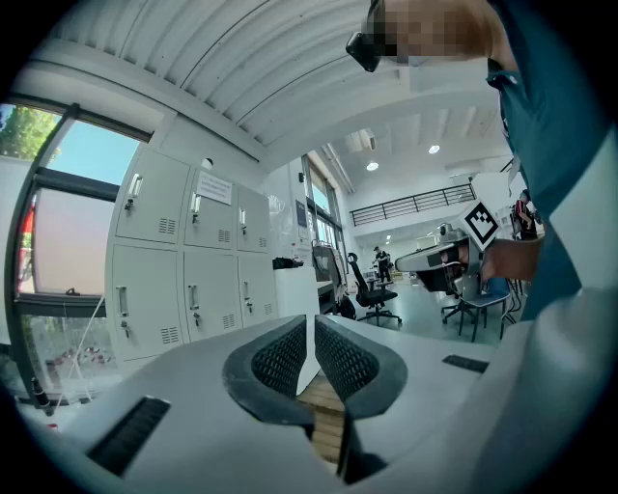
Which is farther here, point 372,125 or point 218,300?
point 372,125

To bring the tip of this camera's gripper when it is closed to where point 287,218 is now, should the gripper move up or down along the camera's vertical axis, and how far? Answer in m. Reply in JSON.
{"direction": "up", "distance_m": 0.335}

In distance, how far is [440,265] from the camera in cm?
19.6

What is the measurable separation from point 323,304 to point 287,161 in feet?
6.81

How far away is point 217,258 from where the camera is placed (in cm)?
69.1

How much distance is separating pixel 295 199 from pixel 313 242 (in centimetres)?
93.6

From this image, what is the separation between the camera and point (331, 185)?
611.3 centimetres

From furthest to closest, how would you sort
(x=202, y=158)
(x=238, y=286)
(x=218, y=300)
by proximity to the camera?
(x=202, y=158)
(x=238, y=286)
(x=218, y=300)

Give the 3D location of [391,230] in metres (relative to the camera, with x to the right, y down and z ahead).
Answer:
(3.544, -0.658, 5.742)

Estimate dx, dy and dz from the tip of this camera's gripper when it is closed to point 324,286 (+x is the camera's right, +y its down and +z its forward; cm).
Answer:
(21.5, 50.3, 183.5)

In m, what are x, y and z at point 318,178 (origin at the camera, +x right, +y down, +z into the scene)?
(0.345, -2.409, 5.000)

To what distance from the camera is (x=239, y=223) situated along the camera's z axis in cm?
86.0

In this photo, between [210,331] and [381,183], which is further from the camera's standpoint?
[381,183]

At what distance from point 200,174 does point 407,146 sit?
6559mm

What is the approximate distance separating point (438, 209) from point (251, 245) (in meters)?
7.40

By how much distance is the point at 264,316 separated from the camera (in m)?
0.88

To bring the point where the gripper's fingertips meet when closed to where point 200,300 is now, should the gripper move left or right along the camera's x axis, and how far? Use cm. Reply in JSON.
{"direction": "left", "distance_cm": 50.6}

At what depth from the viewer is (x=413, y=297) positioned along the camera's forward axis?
283.3cm

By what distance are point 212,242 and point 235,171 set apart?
116.3 centimetres

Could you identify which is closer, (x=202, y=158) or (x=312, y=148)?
(x=202, y=158)

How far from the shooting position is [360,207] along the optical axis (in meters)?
6.41

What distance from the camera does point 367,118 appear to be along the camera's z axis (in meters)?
1.19

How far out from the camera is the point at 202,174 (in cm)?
66.0

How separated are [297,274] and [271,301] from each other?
0.34 meters

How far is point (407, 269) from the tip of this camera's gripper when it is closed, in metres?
0.20

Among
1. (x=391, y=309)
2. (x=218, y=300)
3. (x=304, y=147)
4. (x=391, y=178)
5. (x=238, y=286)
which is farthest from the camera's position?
(x=391, y=178)

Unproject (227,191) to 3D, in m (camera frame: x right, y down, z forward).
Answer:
(-0.501, -0.334, 0.804)
